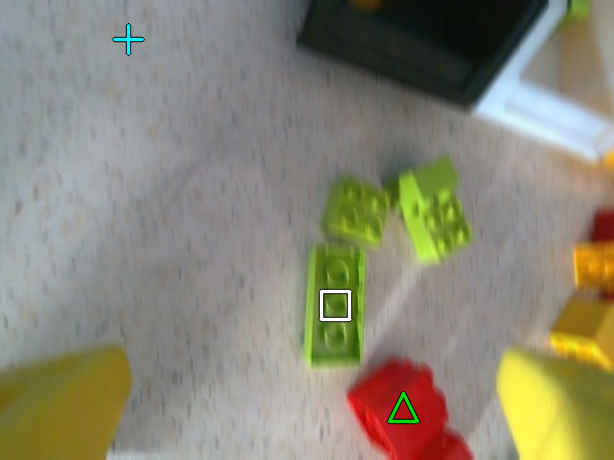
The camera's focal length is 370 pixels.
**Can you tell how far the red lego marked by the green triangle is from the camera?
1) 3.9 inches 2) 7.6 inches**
2

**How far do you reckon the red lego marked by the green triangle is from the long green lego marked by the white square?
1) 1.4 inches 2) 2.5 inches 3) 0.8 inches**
2

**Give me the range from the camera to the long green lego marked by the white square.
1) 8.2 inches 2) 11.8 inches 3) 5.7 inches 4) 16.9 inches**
1

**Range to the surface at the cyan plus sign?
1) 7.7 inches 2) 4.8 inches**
1

